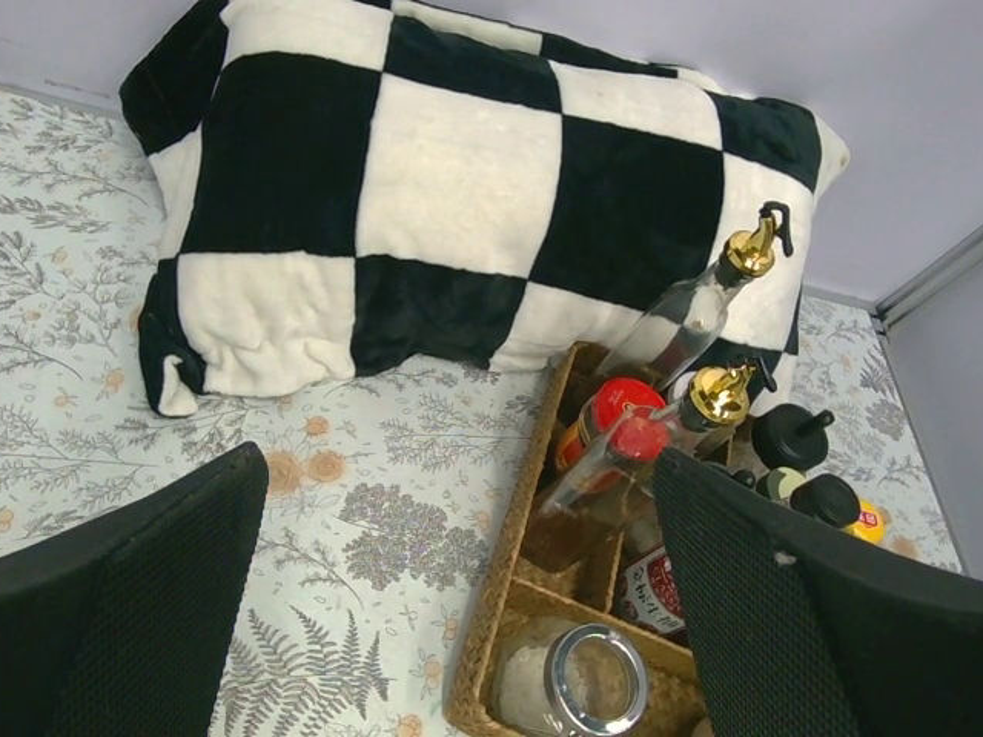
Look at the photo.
Fingertips: closer than 0.52 m to the red cap near (624, 392)?
Yes
What side-to-side motion aligns the claw with the wicker tray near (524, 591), in m? Round it.
Probably 0.04 m right.
Along the approach axis only, how far from the fingertips to the wicker tray, in m? Round it.
Close to 0.11 m.
